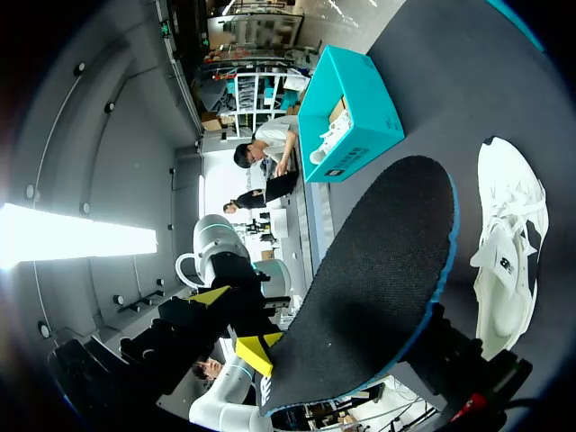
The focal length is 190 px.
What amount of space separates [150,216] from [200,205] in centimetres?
141.1

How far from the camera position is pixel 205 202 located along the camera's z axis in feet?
14.560

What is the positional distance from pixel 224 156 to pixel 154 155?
77.05 inches

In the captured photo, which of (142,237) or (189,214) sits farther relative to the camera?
(189,214)

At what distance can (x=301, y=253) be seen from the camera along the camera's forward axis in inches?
58.18

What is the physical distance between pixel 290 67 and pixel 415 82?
124.40 inches

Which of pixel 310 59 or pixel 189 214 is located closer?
pixel 310 59

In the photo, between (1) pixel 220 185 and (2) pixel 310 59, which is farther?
(1) pixel 220 185

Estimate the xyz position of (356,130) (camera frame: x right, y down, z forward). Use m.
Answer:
(0.106, -0.178, 0.327)

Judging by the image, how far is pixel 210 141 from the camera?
4.453m

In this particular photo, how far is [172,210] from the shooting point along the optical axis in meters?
4.124

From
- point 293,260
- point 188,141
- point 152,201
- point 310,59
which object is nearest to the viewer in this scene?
point 293,260

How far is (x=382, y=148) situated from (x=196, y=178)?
506.2 cm

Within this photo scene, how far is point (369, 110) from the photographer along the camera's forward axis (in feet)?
1.075

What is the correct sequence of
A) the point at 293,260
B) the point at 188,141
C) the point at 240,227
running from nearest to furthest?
1. the point at 240,227
2. the point at 293,260
3. the point at 188,141

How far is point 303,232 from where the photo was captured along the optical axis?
135.6cm

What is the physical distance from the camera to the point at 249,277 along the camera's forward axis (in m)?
0.225

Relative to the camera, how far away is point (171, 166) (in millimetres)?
4008

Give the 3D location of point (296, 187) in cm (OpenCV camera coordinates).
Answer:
(-4.4, -26.3, 145.7)

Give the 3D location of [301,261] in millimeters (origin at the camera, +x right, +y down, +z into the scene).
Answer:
(-2, 317, 1474)

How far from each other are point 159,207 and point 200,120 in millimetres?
2461

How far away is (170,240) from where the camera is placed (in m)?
3.929

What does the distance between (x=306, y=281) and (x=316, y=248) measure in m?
0.350
